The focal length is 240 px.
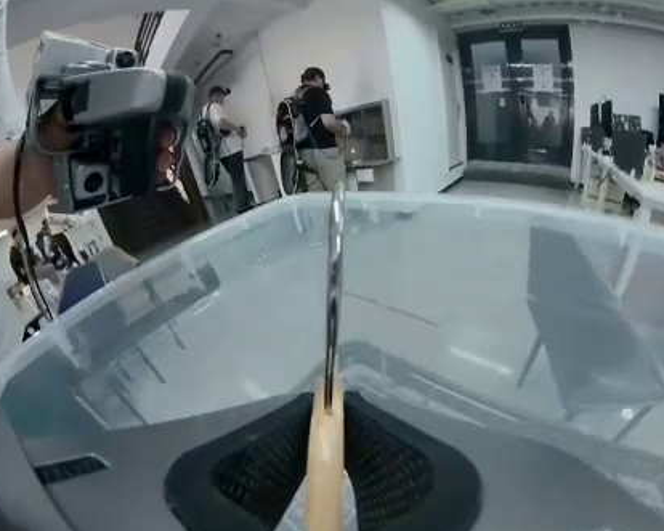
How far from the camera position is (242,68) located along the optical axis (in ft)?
10.419

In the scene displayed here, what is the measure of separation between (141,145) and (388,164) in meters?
2.556

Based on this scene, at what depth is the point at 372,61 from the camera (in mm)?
2008

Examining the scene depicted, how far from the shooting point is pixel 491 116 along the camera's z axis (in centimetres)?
335.5

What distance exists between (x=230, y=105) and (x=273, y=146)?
4.663 feet

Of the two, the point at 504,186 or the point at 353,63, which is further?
the point at 504,186

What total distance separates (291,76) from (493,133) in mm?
3435

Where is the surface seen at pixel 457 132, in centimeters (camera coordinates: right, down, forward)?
(212.7, -229.7, 356.6)

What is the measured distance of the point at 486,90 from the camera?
10.438ft

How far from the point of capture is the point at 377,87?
2132 millimetres

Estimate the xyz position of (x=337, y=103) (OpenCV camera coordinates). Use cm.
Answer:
(5.6, -187.0, 250.7)

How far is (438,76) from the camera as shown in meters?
2.650

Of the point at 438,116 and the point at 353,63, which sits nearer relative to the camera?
the point at 353,63

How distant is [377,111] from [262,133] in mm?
2228

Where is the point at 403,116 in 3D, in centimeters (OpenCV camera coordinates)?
(72.8, -155.3, 223.6)

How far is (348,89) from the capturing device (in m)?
2.332

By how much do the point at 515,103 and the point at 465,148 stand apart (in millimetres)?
1181

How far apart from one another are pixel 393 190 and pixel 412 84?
4.039ft

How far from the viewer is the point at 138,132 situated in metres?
0.123

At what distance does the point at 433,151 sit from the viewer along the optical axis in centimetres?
288.5
